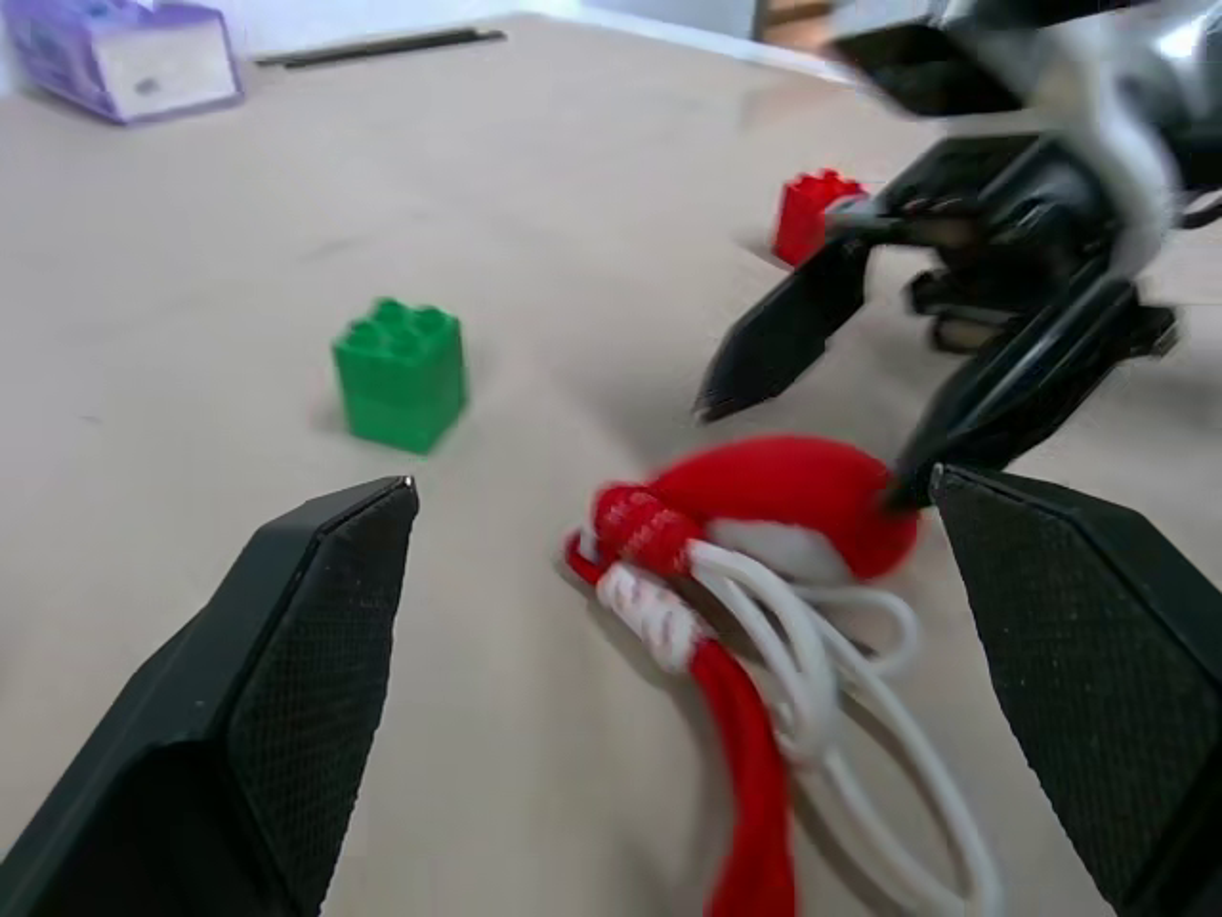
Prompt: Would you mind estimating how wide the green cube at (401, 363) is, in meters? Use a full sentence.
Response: From the image, the width of the green cube at (401, 363) is estimated at 0.041 m.

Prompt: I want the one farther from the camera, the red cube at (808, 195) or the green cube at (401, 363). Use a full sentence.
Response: Of the red cube at (808, 195) and the green cube at (401, 363), the one sitting further away is the red cube.

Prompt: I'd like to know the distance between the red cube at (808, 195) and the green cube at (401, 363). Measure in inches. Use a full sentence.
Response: A string stretched from the red cube at (808, 195) to the green cube at (401, 363) would measure 8.5 in.

